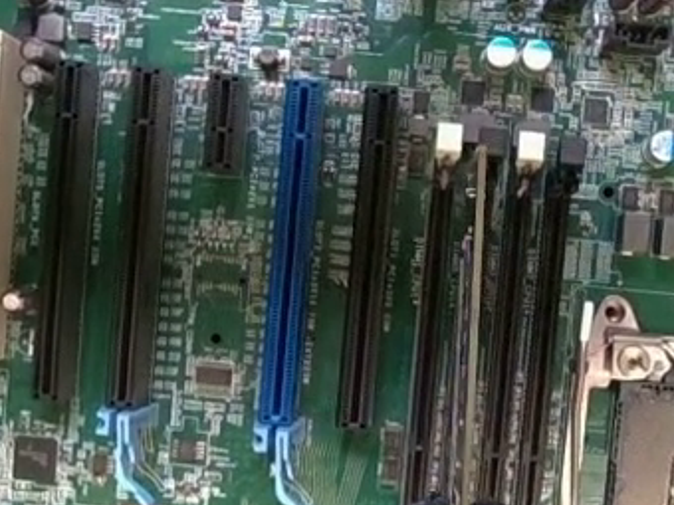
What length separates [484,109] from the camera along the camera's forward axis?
0.211 m

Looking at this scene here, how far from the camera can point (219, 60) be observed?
217mm

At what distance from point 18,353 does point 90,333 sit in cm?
2.1

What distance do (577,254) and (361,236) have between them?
59mm

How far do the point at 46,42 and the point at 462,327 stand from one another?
0.134 m

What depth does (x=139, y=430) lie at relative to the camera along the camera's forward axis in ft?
0.679

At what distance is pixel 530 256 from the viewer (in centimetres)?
20.7

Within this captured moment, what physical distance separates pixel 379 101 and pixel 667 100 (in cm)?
7.8

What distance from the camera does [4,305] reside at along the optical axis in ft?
0.677

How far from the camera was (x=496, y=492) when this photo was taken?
0.203 m

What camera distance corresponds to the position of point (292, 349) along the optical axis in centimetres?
20.3

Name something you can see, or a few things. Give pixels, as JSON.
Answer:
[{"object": "ram", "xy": [476, 345]}]

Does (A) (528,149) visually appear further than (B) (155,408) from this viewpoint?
No

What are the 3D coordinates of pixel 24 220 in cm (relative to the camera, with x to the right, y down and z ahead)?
(-8.4, -0.8, 21.9)

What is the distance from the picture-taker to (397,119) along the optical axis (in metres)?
0.209

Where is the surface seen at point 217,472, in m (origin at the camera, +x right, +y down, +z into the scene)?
(-0.033, 0.060, 0.213)

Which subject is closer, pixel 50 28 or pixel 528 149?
pixel 528 149
